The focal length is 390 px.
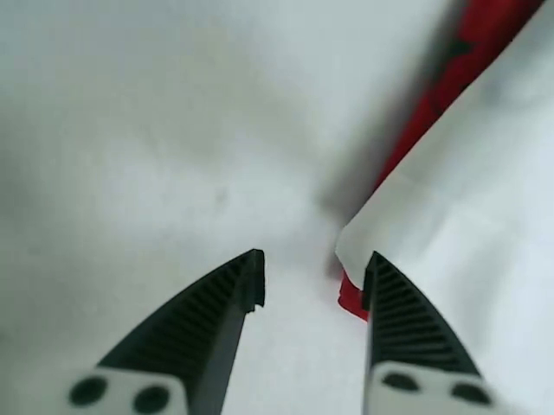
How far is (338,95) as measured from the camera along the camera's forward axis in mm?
142

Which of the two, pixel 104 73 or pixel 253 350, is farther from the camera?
pixel 253 350

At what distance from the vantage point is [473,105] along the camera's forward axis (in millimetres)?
137

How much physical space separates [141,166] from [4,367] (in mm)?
128

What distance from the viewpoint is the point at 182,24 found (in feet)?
0.44

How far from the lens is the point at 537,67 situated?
13.2cm

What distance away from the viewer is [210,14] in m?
0.13

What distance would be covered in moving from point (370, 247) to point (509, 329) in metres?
0.08

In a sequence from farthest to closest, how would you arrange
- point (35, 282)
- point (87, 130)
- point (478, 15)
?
point (35, 282)
point (87, 130)
point (478, 15)

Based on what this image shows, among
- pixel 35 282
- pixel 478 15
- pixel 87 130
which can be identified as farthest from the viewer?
pixel 35 282

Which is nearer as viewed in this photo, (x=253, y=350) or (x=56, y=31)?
(x=56, y=31)

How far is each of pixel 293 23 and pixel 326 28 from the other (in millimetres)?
11

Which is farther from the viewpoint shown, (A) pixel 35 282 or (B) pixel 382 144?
(A) pixel 35 282

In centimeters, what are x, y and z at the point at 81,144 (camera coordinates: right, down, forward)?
(-7.8, -2.4, 15.0)

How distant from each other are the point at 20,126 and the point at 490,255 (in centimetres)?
19.0

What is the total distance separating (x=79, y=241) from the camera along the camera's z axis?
164 mm

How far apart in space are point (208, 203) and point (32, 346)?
0.370 feet

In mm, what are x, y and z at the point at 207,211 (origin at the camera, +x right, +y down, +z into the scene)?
(-32, 1, 159)

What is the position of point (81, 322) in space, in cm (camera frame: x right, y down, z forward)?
(-9.3, 5.2, 17.8)

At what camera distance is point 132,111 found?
145mm

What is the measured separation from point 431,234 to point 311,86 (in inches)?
2.84

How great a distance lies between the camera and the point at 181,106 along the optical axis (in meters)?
0.14

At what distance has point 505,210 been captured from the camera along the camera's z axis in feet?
0.50
